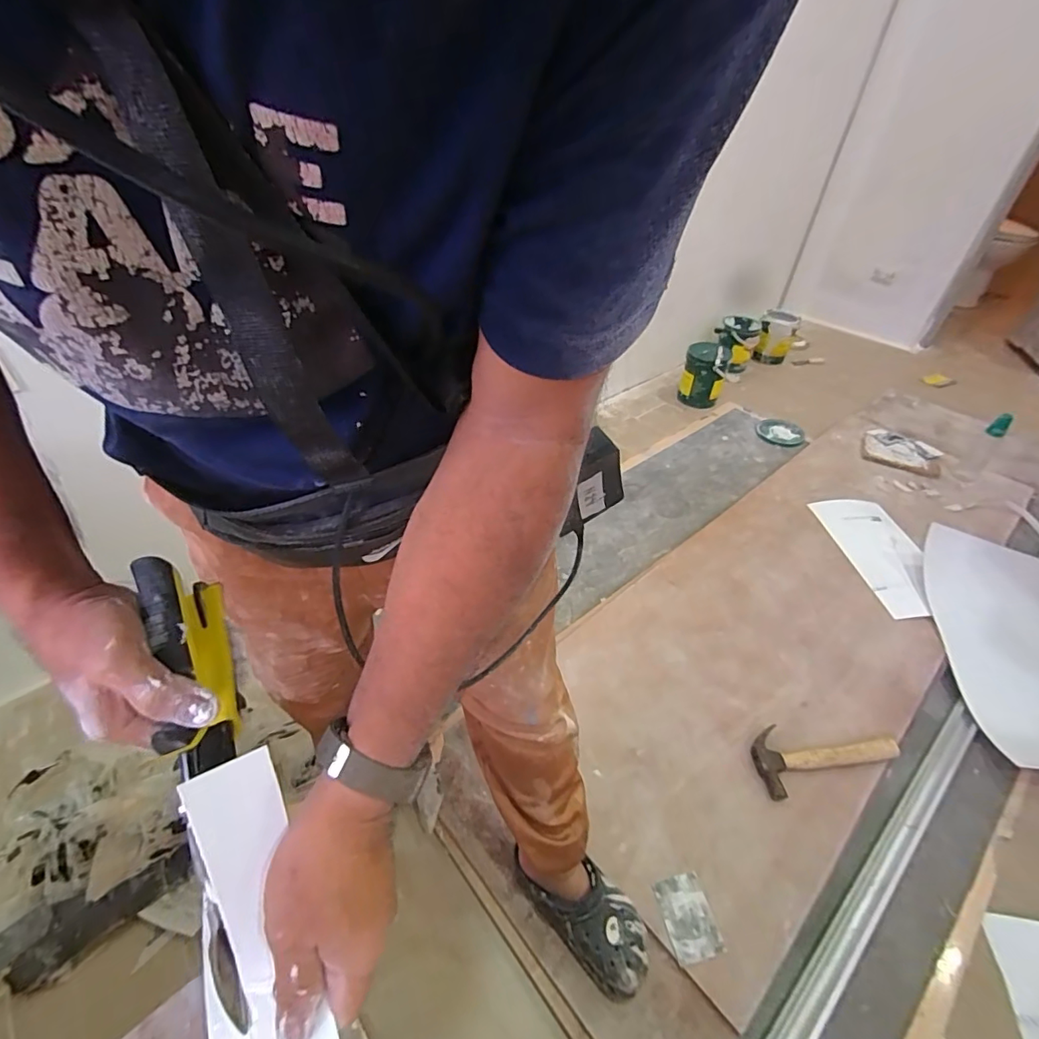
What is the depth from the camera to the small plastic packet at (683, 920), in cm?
77.8
